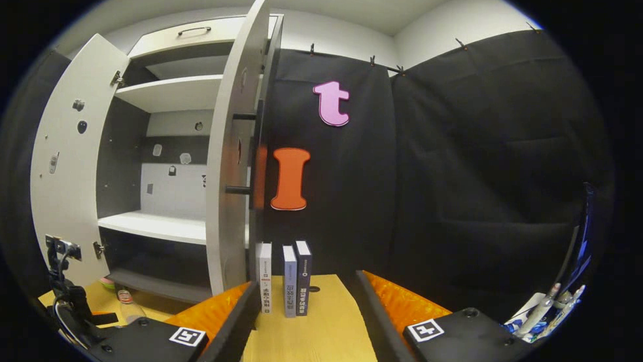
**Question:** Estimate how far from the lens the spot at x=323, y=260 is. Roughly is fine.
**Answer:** 1013mm

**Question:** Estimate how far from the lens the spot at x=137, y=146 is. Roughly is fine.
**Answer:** 583mm

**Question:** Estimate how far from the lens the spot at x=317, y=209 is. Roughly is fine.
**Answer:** 1007mm

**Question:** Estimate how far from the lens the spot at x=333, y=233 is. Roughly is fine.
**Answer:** 1026mm

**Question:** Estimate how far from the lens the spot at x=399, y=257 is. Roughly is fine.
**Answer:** 1048mm

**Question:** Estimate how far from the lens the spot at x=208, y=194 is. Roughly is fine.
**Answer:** 196mm

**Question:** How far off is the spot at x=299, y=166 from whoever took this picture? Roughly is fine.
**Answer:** 981mm

